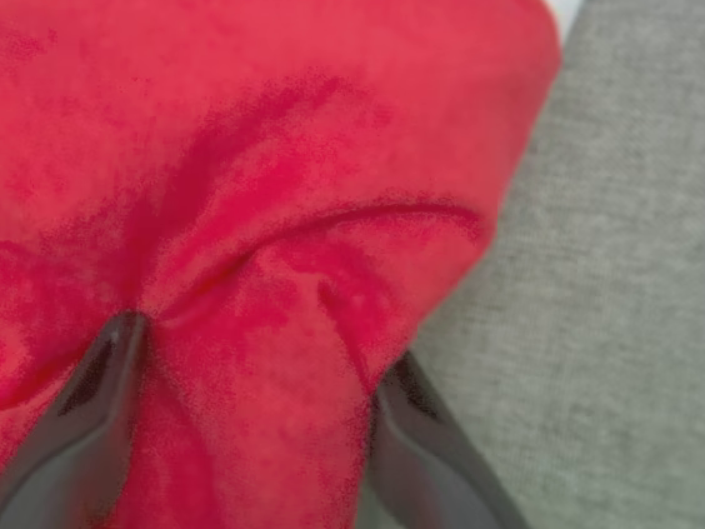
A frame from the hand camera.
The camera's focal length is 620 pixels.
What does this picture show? It shows a close-up of a gripper's dark fingers at a wrinkled piece of red cloth, with a grey woven-looking surface beside it.
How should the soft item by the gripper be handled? Pinch a fold of it firmly and lift slowly so it doesn't slip or snag.
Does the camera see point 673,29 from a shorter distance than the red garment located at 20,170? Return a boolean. false
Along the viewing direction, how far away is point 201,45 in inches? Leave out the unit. 3.4
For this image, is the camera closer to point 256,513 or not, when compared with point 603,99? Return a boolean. true
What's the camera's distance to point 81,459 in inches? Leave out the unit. 2.8
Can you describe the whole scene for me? A piece of bright red fabric with soft folds fills much of the view, and two dark gripper fingers reach in from the bottom and bunch it up. Behind it on the right is a grey surface with a woven look. A small bit of white shows at the top edge, next to the red fabric.
